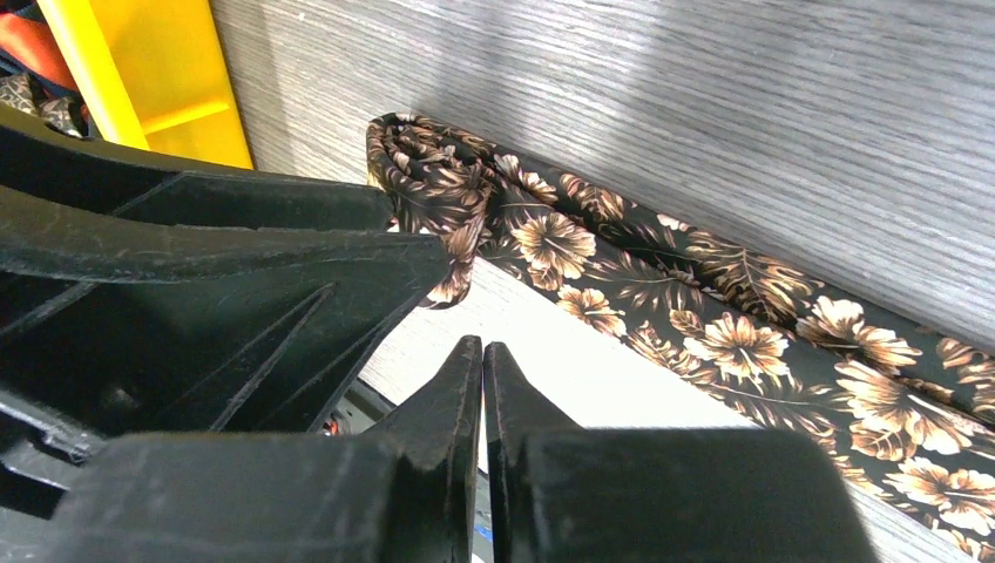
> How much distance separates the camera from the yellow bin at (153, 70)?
20.1 cm
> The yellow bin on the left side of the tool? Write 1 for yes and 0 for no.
1
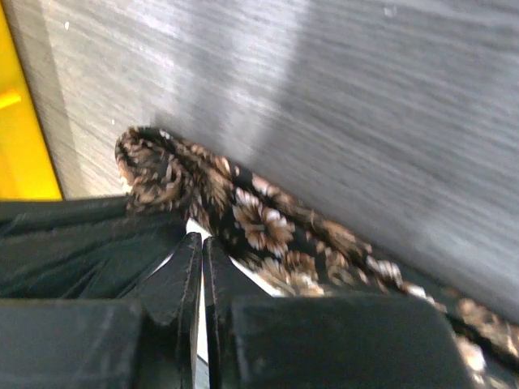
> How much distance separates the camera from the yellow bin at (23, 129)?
21.7 cm
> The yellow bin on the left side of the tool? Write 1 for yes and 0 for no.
1
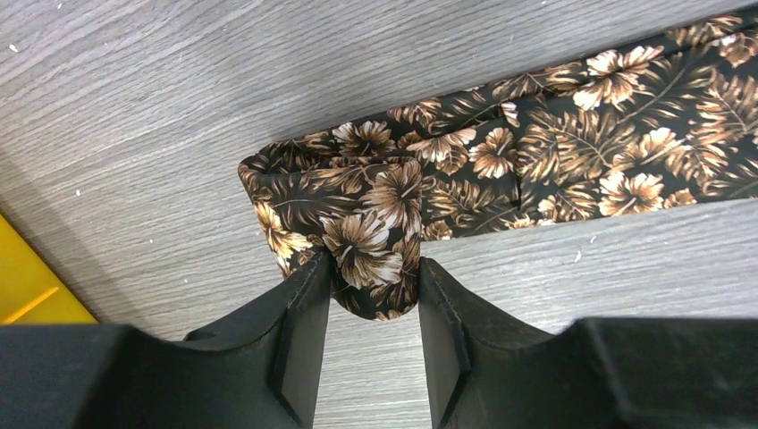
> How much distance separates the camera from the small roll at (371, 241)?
12.7 cm
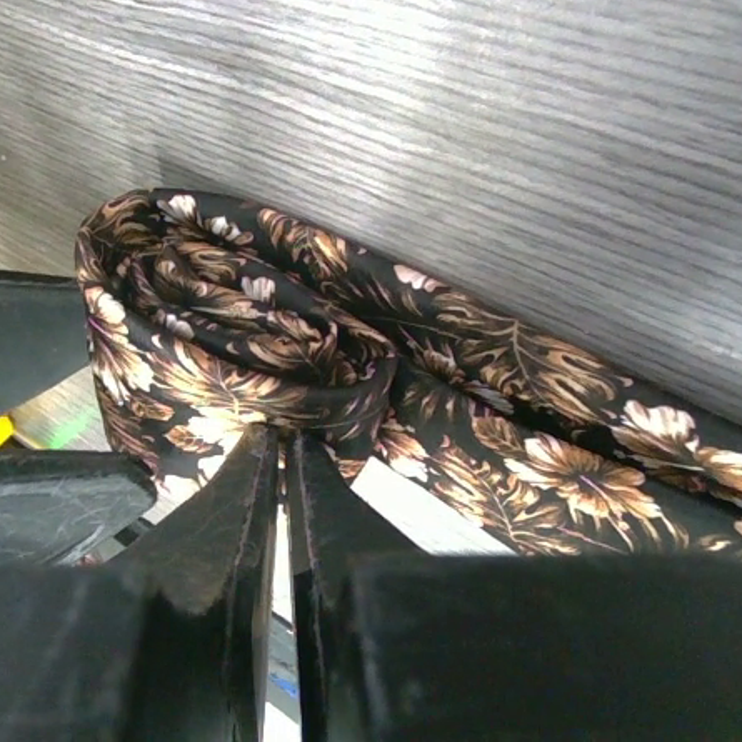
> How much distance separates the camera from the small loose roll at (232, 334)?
13.0 cm
